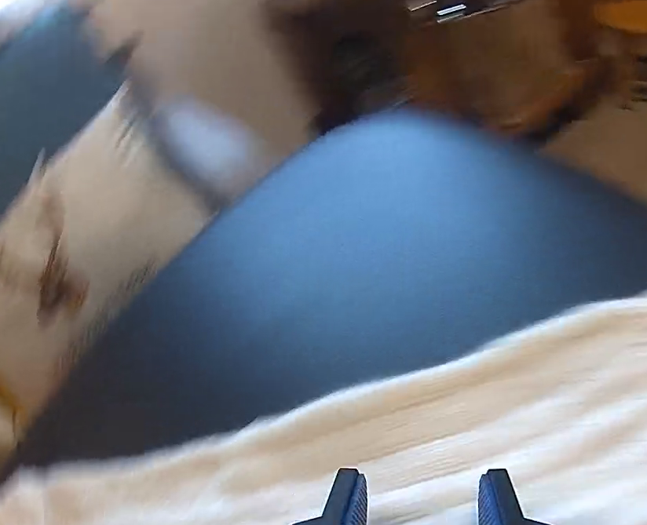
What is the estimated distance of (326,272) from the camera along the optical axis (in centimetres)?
28.9

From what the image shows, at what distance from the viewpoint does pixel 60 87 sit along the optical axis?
2.547 feet

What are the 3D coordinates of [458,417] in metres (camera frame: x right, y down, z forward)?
(0.051, 0.059, 0.175)

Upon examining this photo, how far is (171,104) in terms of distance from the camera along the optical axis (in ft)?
2.83

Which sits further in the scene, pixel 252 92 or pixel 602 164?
pixel 252 92

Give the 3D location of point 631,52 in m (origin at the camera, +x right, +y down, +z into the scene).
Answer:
(0.669, -0.534, 0.897)

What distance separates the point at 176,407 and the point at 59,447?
16.4cm

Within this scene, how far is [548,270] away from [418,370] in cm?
7.7

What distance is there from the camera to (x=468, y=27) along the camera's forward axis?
0.81 m

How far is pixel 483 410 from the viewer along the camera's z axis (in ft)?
0.56

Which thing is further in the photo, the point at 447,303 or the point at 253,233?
the point at 253,233

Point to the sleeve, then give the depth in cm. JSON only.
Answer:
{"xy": [512, 433], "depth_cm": 15.8}

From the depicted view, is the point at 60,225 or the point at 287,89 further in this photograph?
the point at 287,89

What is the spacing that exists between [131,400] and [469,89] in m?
0.79

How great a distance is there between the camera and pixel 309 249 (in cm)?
31.4

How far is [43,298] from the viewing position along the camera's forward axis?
721 millimetres

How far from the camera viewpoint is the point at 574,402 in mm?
153

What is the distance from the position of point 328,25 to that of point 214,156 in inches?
29.36
